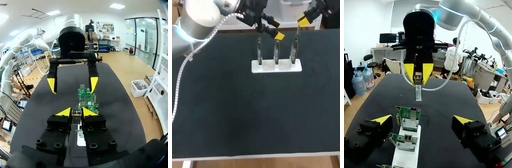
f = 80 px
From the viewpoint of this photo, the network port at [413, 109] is 0.6 ft away.
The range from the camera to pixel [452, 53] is 5.6 ft.
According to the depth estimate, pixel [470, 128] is 0.2 ft from the camera.
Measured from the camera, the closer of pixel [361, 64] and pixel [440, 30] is pixel [361, 64].
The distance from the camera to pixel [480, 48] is 8.0 ft.
